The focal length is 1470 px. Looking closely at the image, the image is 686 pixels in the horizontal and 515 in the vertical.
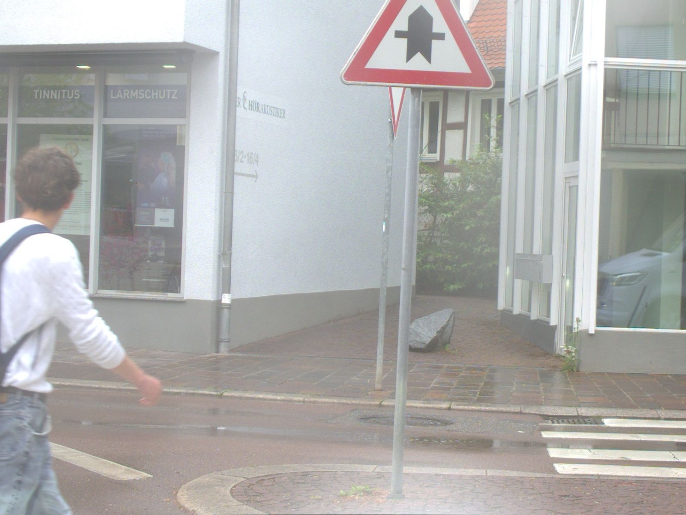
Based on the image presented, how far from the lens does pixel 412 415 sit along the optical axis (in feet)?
42.0

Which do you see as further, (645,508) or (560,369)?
(560,369)

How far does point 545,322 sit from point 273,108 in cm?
439

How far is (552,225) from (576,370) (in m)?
2.85

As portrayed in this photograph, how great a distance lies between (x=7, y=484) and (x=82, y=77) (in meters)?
14.5

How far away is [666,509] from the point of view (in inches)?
322

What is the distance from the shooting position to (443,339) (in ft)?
57.2

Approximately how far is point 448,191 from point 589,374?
35.7 ft

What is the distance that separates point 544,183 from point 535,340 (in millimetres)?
2268

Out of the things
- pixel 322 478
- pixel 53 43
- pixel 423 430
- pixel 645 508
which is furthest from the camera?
pixel 53 43

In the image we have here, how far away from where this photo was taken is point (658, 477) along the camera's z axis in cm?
968

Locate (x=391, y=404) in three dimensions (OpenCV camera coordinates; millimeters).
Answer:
(440, 1339, 13442)

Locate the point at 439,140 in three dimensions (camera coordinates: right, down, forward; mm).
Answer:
(1952, -2350, 29731)

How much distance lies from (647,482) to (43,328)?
5.79 metres

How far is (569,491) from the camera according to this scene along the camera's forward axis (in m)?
8.57

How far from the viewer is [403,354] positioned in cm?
1722

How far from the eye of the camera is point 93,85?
18456 millimetres

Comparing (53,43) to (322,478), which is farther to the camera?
(53,43)

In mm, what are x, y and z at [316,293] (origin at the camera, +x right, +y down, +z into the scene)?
(-360, 476, 19574)

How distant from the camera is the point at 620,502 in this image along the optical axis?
8323mm

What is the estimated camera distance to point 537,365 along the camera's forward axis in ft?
55.1

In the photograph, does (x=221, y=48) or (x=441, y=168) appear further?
(x=441, y=168)

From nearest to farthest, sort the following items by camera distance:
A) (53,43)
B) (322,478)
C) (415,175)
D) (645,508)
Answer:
1. (645,508)
2. (322,478)
3. (53,43)
4. (415,175)
